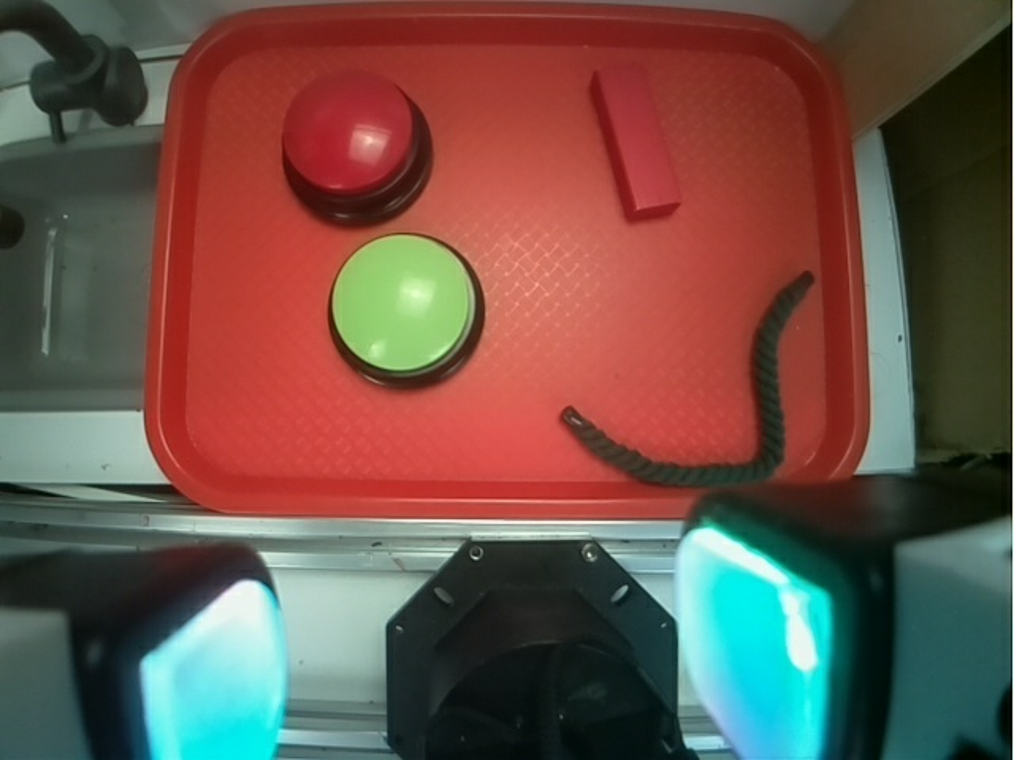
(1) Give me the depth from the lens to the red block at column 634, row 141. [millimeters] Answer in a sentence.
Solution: The camera is separated from the red block at column 634, row 141 by 297 millimeters.
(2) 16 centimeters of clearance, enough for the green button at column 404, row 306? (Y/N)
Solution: Y
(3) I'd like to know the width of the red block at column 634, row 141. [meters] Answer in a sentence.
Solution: Side to side, the width of the red block at column 634, row 141 is about 0.033 meters.
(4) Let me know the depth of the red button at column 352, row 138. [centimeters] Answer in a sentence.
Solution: The distance from the camera to the red button at column 352, row 138 is 27.7 centimeters.
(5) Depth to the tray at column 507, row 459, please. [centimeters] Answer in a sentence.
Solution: The distance from the camera to the tray at column 507, row 459 is 29.9 centimeters.
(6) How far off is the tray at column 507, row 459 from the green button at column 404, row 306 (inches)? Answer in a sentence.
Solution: Measured in 3D, the distance from the green button at column 404, row 306 to the tray at column 507, row 459 is 4.1 inches.
